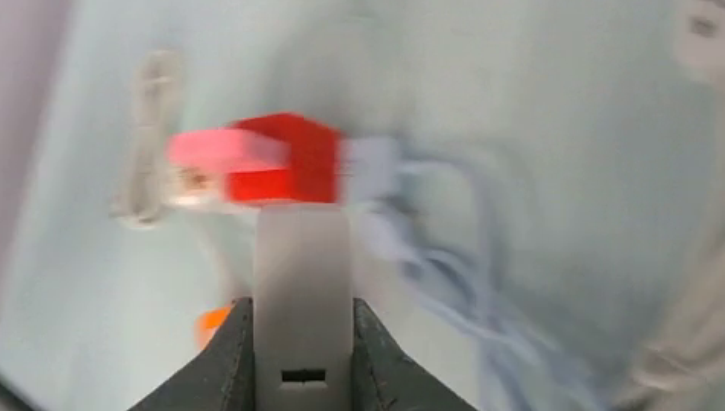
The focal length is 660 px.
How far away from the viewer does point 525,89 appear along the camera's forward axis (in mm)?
448

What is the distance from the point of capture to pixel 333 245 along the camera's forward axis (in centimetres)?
11.6

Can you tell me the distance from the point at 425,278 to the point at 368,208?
70mm

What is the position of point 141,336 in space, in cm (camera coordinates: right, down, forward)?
(-21.7, 12.9, 62.3)

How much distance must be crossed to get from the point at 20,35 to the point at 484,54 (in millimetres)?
627

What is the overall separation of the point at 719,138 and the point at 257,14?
1.282 ft

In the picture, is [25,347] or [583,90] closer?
[583,90]

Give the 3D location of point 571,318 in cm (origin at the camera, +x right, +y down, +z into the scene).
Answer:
(12.6, 6.9, 40.9)

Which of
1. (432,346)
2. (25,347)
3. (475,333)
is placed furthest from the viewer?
(25,347)

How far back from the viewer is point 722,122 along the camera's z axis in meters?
0.383

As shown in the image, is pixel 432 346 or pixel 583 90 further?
pixel 432 346

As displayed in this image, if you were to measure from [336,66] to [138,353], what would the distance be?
33.5cm

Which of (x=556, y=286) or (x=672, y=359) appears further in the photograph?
(x=556, y=286)

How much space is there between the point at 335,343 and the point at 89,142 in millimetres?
682

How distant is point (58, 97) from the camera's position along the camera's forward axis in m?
0.765

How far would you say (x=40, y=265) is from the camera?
0.738 metres

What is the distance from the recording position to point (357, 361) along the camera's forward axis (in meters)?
0.105

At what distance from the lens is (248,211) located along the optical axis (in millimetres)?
567

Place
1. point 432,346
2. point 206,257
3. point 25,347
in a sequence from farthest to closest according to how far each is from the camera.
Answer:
1. point 25,347
2. point 206,257
3. point 432,346

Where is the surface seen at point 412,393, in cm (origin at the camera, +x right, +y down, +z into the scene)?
(0.7, 2.5, 8.8)

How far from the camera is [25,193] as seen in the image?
0.851m

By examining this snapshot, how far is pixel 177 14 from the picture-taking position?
66.1 cm

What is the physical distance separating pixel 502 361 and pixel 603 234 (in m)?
0.100
